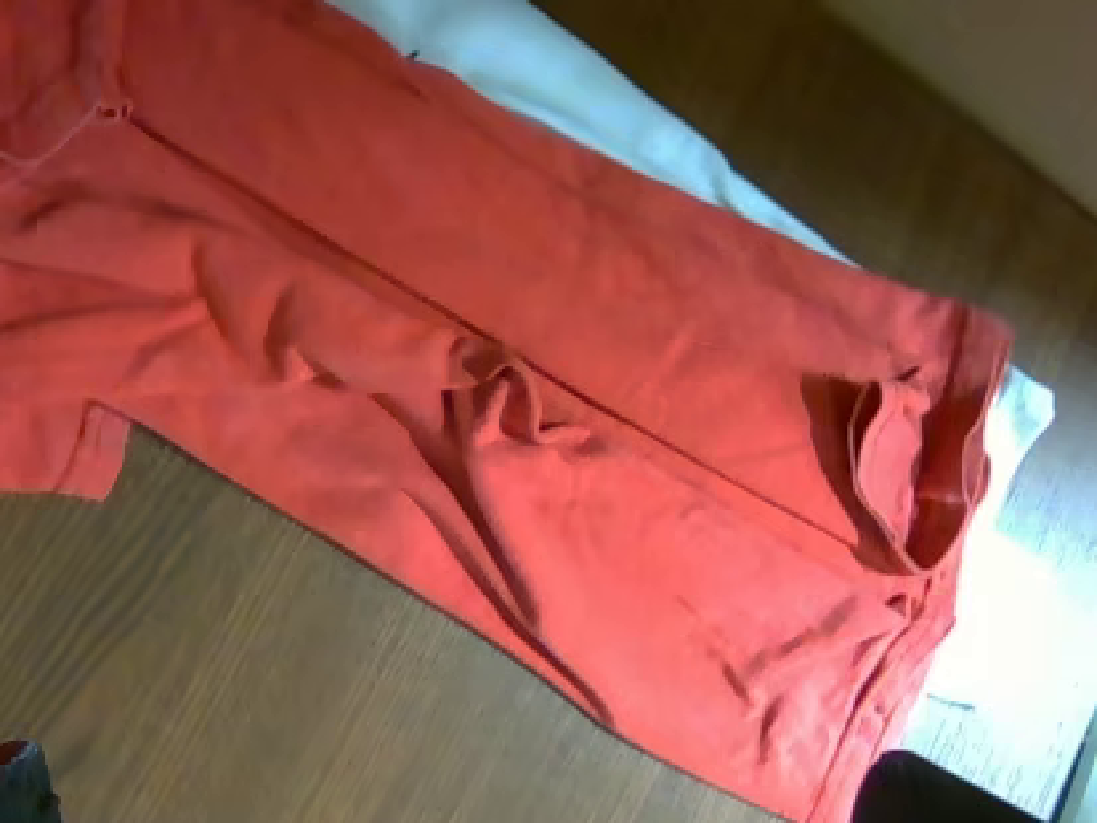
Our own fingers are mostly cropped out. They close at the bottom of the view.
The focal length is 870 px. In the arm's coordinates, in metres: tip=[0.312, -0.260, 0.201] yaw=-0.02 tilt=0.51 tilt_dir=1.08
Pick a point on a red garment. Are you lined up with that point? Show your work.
Red garment: at (51, 224)
Going straight down, the gripper lands at: (307, 583)
Gap right in the image ≈ -0.083 m
Gap up in the image ≈ 0.116 m
Image right, in the arm's axes = (cos(yaw), sin(yaw)) = (cos(-0.02), sin(-0.02)) = (1.000, -0.020)
Image up, in the arm's axes = (-sin(yaw), cos(yaw)) = (0.020, 1.000)
Move = gap right * image right + gap up * image up = -0.083 * (1.000, -0.020) + 0.116 * (0.020, 1.000) = (-0.081, 0.118) m
New position = tip + move = (0.312, -0.260) + (-0.081, 0.118) = (0.231, -0.142) m
Distance to move = sqrt((-0.081)^2 + 0.118^2) = 0.143 m
Lined up (within 0.02 m)? 0.143 >= 0.02, so no
